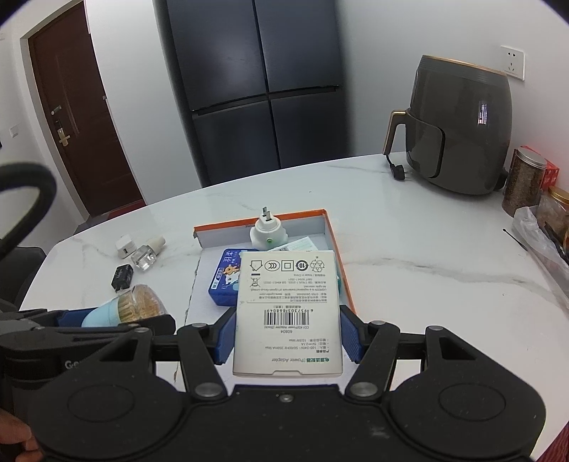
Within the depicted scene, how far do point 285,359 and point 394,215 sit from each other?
42.9cm

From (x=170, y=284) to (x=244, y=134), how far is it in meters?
1.089

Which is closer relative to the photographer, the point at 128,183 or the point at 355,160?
the point at 355,160

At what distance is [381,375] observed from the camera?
62 millimetres

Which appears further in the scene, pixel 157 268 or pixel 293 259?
pixel 157 268

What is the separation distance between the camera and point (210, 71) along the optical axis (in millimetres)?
1028

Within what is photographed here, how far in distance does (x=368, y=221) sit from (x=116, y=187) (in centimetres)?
240.9

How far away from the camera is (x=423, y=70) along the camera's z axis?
41.4 centimetres

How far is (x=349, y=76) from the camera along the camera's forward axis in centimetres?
116.9

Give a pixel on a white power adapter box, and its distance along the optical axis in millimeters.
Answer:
[287, 313], 129 millimeters

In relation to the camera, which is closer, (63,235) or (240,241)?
(240,241)

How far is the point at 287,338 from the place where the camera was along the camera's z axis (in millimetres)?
123

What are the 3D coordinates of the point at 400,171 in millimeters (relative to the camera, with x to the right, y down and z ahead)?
(263, -184, 555)

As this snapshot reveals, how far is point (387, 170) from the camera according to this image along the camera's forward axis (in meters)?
0.612

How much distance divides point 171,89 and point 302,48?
673mm

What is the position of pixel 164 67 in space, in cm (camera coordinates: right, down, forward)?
(-56.8, -85.6, 93.0)

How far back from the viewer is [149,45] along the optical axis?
82.7cm

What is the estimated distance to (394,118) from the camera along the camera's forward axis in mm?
528
